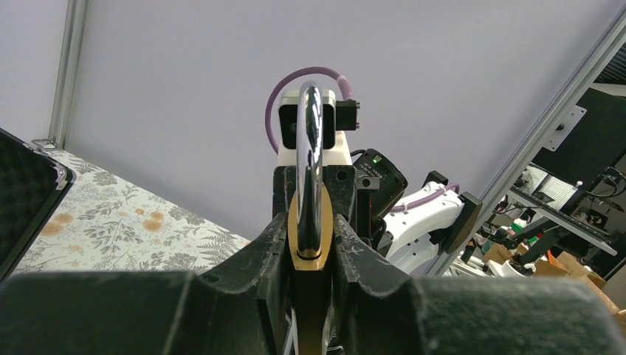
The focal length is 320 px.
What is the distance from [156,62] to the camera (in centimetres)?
74.0

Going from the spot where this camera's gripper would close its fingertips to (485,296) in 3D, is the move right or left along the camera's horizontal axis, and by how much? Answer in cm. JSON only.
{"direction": "right", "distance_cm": 2.0}

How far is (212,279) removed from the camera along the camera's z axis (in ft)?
0.240

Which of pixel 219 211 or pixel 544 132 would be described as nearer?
pixel 544 132

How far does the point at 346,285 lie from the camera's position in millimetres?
78

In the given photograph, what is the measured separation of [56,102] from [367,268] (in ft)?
3.196

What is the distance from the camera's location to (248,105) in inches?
29.50

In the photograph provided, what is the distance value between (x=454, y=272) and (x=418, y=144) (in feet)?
2.267

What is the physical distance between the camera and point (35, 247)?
54.0cm

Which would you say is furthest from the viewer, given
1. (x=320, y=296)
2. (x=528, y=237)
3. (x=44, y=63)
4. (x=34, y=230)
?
(x=528, y=237)

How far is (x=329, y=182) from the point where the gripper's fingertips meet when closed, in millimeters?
74

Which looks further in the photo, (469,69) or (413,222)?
(469,69)

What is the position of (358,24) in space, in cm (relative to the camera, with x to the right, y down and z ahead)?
(9.2, -32.9, 66.5)

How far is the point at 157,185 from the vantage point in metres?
0.846

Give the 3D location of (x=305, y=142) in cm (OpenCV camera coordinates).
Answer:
(-0.3, -1.2, 9.9)

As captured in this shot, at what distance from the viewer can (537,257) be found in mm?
1241

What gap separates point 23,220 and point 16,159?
0.081 metres

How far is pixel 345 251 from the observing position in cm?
9.8

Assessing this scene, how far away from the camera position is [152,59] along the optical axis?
74.0 cm

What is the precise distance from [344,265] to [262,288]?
0.083 ft

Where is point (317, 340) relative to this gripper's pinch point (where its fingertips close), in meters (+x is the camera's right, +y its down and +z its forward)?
(0.003, 0.040, -0.034)

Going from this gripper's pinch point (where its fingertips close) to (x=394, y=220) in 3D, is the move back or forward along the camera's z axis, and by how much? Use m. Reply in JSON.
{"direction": "forward", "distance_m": 0.260}

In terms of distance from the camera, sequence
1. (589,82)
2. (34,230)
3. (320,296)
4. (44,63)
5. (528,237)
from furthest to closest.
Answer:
(528,237) > (44,63) > (589,82) > (34,230) > (320,296)

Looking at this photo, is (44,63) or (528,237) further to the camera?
(528,237)

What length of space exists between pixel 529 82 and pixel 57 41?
3.410ft

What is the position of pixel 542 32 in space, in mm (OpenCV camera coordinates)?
(457, -298, 629)

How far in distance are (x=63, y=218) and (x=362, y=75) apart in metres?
0.679
